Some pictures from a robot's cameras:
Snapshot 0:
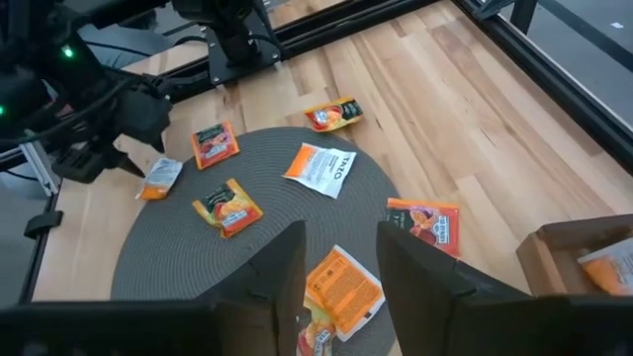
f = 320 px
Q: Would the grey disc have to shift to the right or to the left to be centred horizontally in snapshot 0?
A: right
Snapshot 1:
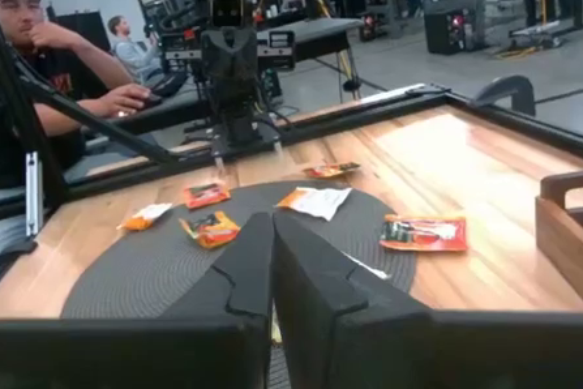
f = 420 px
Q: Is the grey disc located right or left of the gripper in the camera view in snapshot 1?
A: left
